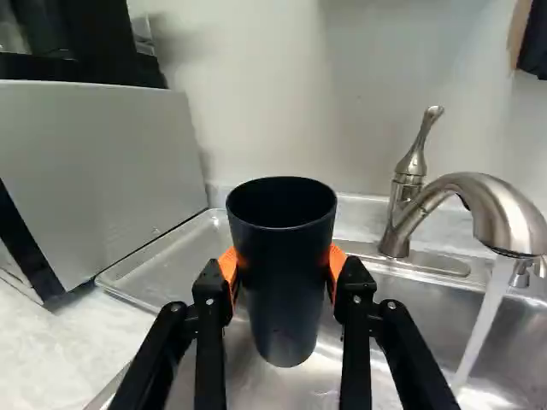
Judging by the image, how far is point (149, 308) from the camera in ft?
0.997

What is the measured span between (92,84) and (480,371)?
0.812m

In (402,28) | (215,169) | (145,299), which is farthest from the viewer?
(215,169)

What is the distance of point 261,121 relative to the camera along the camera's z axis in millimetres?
499

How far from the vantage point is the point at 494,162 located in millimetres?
378

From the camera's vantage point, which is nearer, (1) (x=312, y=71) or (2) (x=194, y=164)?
(1) (x=312, y=71)

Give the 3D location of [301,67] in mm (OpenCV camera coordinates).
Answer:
(42, -307, 424)

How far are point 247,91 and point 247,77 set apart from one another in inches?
1.16

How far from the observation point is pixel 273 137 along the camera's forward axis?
0.505 metres

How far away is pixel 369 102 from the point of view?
0.409 metres

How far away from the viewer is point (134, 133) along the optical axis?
36.9cm

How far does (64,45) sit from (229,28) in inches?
11.99

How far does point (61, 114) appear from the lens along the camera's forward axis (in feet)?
0.890

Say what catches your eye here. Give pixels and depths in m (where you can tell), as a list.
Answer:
- microwave (102, 163): 0.330 m
- running water (484, 322)

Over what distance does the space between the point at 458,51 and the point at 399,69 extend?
9.2 centimetres

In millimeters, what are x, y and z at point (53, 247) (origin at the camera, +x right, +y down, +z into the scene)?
(-328, 49, 284)

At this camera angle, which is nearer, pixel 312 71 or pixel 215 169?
pixel 312 71

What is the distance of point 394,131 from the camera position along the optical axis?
415mm
